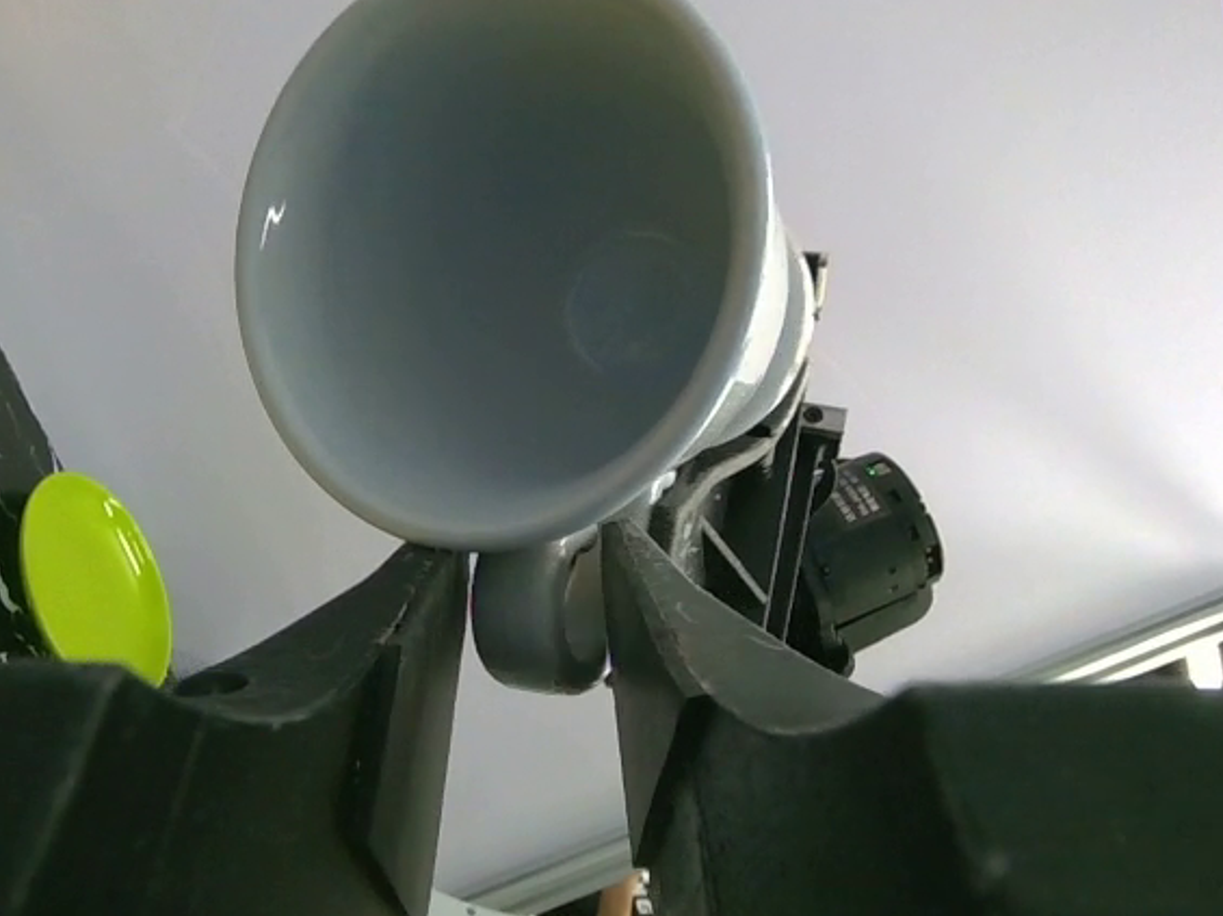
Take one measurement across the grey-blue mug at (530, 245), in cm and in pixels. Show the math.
Actual span ≈ 8.9 cm
Edge pixels: (353, 512), (690, 5)
Span in the image = sqrt((690 - 353)^2 + (512 - 5)^2) = 609 px
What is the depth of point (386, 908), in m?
0.082
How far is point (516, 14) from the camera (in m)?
0.137
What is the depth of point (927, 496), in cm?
72.5
